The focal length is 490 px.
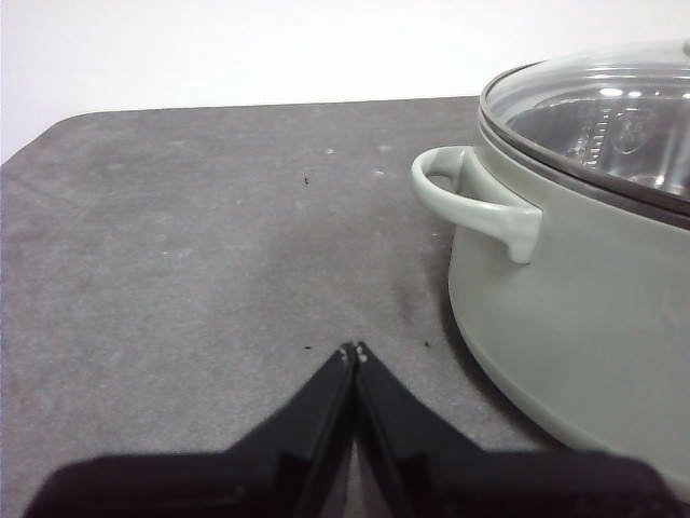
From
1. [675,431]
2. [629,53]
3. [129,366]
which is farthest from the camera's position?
[629,53]

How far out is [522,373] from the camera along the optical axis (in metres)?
0.228

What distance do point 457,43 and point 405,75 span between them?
0.086 meters

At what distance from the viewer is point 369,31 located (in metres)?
0.707

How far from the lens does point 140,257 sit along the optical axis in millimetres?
396

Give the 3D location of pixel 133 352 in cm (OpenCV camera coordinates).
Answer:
(-13.7, 5.8, 30.7)

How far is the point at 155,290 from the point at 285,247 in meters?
0.105

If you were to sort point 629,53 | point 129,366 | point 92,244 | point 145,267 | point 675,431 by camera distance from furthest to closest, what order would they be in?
1. point 92,244
2. point 145,267
3. point 629,53
4. point 129,366
5. point 675,431

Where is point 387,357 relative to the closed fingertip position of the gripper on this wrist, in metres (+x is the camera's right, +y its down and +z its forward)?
(0.021, 0.033, 0.167)

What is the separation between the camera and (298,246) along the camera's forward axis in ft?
1.336

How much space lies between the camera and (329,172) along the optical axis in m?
0.531

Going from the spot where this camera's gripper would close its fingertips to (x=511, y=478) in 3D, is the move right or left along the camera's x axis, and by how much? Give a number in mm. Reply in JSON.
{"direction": "right", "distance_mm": 17}

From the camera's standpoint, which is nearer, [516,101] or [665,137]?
[516,101]

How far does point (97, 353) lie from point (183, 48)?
21.06 inches

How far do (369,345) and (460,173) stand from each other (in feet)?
0.404

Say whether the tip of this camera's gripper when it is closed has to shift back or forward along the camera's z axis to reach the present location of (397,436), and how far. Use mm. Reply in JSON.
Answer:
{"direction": "back", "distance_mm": 50}

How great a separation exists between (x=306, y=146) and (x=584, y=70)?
0.353 meters

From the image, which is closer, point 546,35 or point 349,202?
point 349,202

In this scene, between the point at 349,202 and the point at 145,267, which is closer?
the point at 145,267

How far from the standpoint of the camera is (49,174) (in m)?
0.539

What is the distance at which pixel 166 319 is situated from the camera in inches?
13.09

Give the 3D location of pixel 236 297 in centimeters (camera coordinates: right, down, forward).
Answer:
(-8.4, 2.7, 35.2)

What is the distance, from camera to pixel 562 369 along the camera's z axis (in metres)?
0.209

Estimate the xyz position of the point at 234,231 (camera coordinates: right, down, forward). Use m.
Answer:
(-0.104, -0.025, 0.429)

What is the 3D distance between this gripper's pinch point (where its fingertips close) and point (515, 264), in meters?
0.108

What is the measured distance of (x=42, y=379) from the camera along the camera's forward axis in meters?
0.290

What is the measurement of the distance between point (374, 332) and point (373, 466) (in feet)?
0.739
